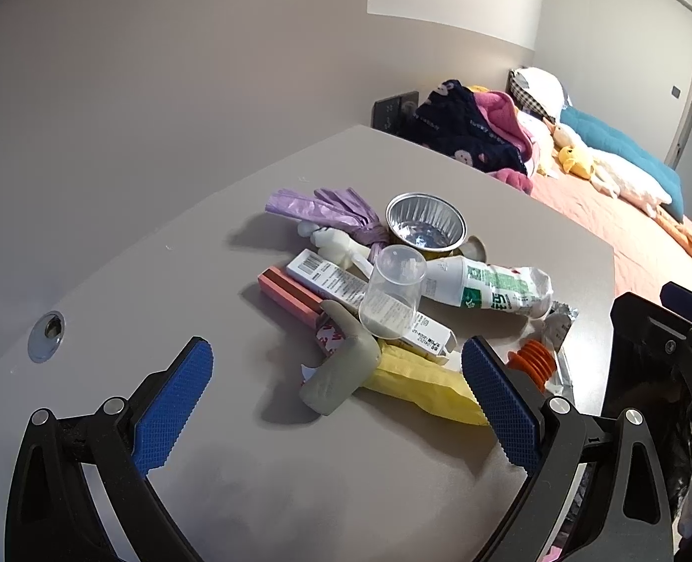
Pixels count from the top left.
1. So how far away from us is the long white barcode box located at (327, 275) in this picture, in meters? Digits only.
0.243
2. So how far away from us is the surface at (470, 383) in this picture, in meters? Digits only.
0.100
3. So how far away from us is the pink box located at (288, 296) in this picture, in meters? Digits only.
0.236
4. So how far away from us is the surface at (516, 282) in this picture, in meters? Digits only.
0.231
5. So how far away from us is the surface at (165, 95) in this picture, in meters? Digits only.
0.225
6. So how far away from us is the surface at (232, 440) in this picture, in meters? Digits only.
0.179
